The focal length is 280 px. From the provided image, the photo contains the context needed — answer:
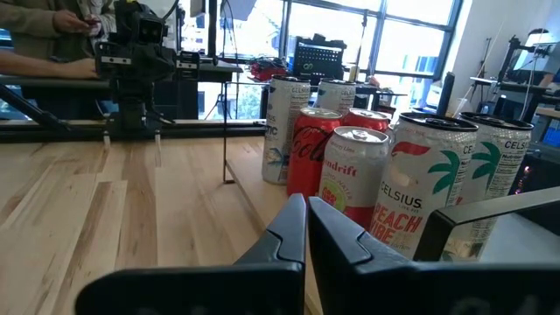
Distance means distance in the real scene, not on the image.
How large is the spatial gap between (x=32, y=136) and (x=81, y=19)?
84.8 centimetres

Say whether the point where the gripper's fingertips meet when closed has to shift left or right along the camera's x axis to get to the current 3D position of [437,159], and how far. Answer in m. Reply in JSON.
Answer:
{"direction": "right", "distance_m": 0.096}

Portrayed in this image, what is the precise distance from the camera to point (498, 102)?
10.874 ft

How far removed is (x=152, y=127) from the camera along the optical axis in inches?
27.45

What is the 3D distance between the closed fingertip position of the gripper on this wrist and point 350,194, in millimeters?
176

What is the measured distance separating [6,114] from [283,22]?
338.7cm

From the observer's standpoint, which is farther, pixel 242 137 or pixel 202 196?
pixel 242 137

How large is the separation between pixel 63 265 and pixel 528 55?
12.598 ft

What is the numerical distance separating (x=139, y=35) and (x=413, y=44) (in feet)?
16.502

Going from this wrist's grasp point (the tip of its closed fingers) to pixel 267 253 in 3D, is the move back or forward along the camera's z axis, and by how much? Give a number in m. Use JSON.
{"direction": "back", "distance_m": 0.047}

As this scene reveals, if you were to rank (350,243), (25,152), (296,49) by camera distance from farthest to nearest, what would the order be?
(296,49) > (25,152) > (350,243)

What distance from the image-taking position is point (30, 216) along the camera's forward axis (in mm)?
372

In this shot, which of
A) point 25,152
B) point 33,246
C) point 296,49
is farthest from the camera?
point 296,49

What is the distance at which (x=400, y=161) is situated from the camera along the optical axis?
213mm

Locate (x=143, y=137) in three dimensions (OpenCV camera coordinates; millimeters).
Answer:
(-346, -50, 691)

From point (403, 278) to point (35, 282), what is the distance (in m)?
0.374

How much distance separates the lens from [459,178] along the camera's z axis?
0.681 feet

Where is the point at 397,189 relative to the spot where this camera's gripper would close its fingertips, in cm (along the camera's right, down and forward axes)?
(7.5, 0.5, 10.7)

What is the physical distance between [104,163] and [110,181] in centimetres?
9.0

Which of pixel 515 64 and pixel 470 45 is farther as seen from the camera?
pixel 470 45

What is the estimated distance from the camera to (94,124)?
2.320 ft

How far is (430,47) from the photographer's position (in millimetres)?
4747

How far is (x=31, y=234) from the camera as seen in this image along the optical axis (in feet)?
1.123

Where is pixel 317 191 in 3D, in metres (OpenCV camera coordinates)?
(0.042, 0.043, 0.372)

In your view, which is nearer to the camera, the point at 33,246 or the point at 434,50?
the point at 33,246

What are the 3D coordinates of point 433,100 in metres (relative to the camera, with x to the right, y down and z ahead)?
(2.604, -1.023, 4.962)

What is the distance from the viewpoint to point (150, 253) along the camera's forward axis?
334mm
